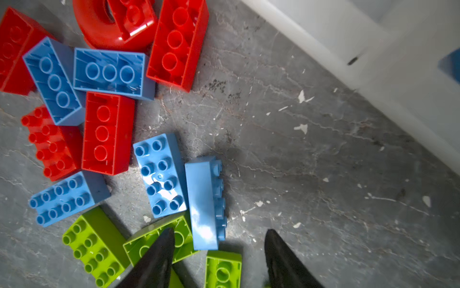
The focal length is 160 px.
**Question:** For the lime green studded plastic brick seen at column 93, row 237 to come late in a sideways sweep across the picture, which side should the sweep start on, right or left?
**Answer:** right

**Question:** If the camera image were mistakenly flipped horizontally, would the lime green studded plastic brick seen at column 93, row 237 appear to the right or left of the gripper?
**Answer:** right

